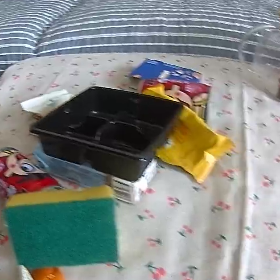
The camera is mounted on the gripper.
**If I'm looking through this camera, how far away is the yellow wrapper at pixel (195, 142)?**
Maybe 28.9 cm.

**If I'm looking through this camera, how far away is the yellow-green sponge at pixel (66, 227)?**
Maybe 19.4 cm.

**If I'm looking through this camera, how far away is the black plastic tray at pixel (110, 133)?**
Maybe 25.9 cm.

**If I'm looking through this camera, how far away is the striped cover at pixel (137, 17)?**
Maybe 52.2 cm.

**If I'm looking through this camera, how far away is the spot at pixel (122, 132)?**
Maybe 26.2 cm.

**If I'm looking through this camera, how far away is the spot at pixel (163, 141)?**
Maybe 23.3 cm.

